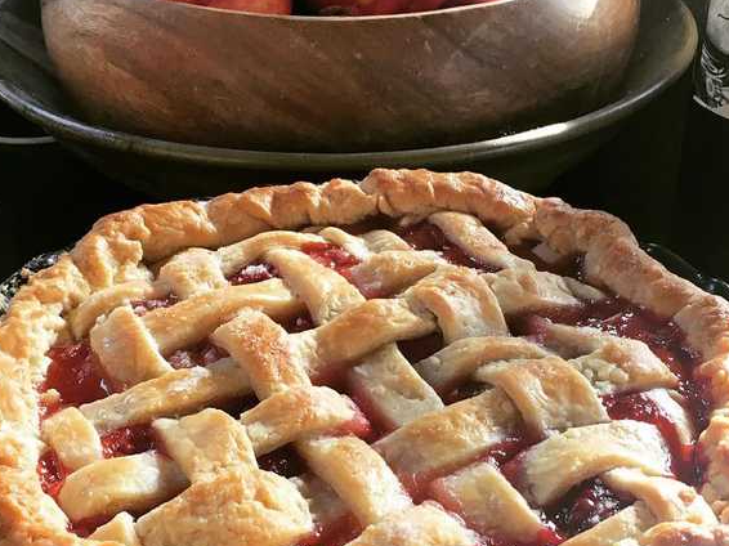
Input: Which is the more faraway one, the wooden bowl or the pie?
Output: The wooden bowl
